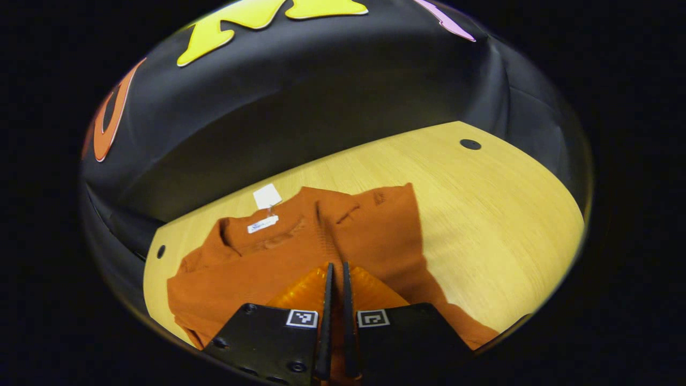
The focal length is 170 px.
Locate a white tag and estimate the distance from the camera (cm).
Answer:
(267, 195), 31.6 cm

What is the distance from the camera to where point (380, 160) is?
325mm

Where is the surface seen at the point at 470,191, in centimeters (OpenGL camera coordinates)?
(20.5, 0.9, -21.7)

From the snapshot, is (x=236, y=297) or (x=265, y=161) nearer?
(x=236, y=297)

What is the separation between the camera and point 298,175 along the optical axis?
0.345 m

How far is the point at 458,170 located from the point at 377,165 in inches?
6.19

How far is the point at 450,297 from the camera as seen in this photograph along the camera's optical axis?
0.391 feet

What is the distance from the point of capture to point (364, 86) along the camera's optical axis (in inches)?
10.18

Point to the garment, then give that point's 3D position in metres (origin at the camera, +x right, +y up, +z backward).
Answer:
(257, 263), at (-0.108, -0.098, -0.187)

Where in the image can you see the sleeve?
(389, 232)

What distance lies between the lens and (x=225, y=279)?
0.545ft

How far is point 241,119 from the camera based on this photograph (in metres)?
0.240

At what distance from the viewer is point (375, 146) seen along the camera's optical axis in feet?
1.189

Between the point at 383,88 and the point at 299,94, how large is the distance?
167mm

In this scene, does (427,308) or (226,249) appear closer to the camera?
(427,308)

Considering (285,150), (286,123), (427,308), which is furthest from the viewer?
(285,150)

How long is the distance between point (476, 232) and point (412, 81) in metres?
0.355

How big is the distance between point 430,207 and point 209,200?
0.470 m

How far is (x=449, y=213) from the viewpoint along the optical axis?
19.8cm

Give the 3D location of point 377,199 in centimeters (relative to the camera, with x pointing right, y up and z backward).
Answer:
(4.9, -0.4, -23.3)
